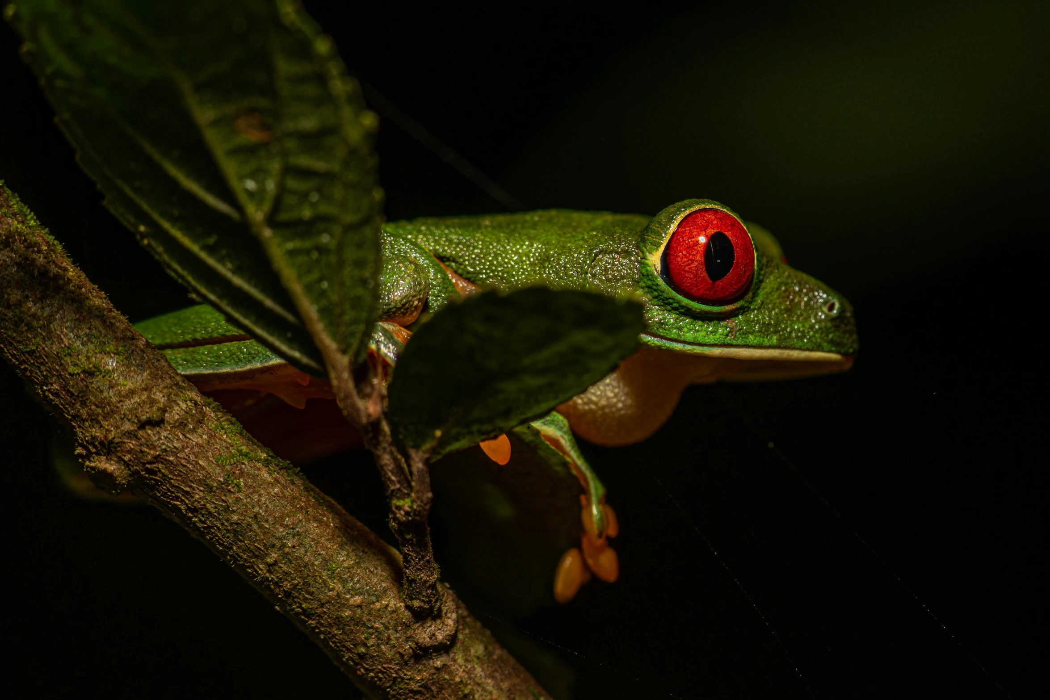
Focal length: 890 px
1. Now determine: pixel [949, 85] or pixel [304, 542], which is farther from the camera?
pixel [949, 85]
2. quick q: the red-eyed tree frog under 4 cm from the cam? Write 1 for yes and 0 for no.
0
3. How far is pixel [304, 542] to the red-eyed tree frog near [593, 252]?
3.1 cm
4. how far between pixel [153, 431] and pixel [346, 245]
2.1 cm
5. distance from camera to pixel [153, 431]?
5.2 cm
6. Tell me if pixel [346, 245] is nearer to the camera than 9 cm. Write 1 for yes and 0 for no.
1
